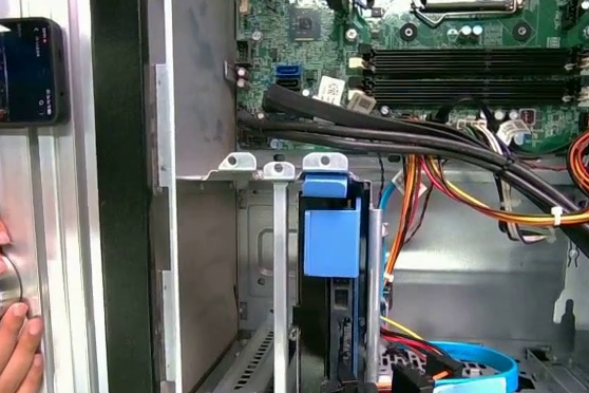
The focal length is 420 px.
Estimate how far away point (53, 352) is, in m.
0.36
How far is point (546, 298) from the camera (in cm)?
31.4
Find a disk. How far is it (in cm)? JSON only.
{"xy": [330, 240], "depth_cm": 16.3}
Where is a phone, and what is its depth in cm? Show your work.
Position in the image: (24, 70)
Endpoints: (27, 17), (27, 125)
Apparent span = 125 - 17 = 108 px
Actual span ~ 8.0 cm
Distance from the camera = focal length * actual span / apparent span = 420 * 8.0 / 108 = 31.1 cm
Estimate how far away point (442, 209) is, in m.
0.31
